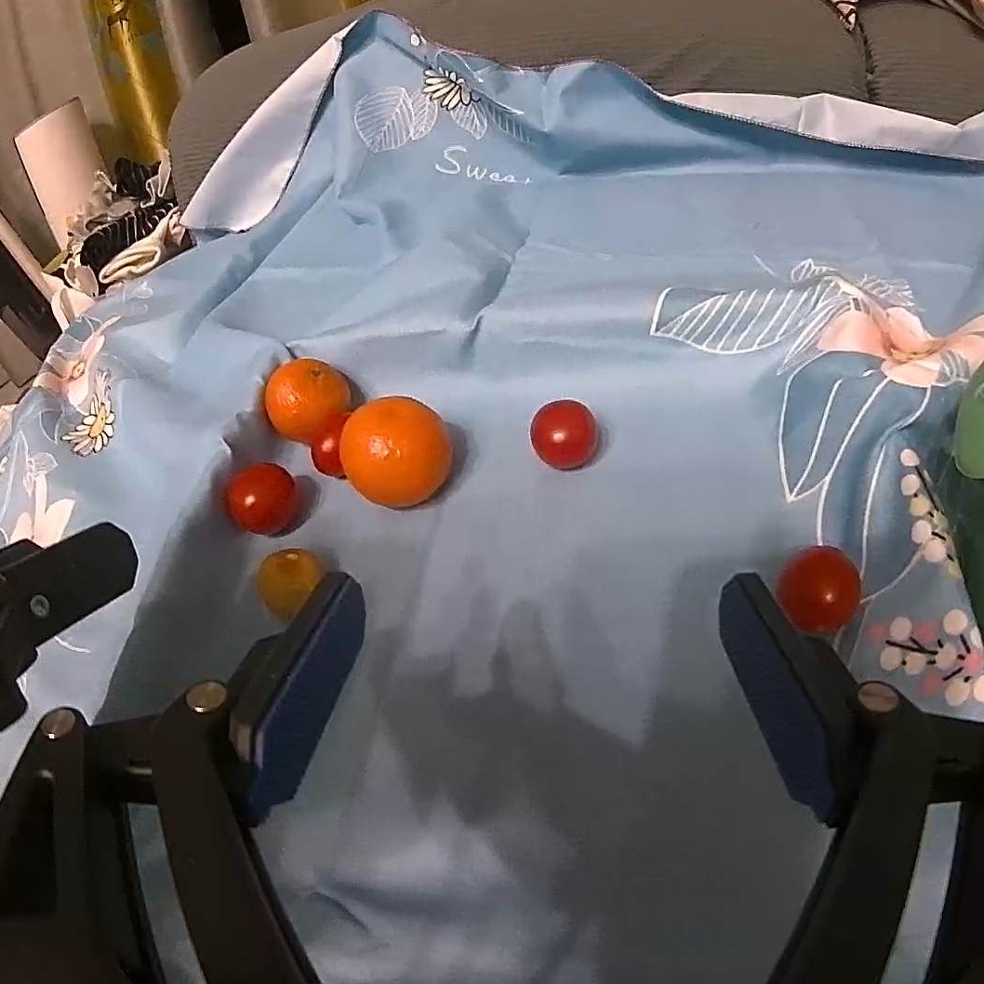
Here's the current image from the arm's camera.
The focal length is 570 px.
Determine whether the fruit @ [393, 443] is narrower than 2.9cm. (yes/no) no
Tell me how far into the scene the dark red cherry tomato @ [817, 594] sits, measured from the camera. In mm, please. 154mm or so.
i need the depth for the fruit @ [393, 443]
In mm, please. That's 208mm.
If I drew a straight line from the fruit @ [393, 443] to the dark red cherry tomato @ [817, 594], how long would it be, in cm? Close to 15.5cm.
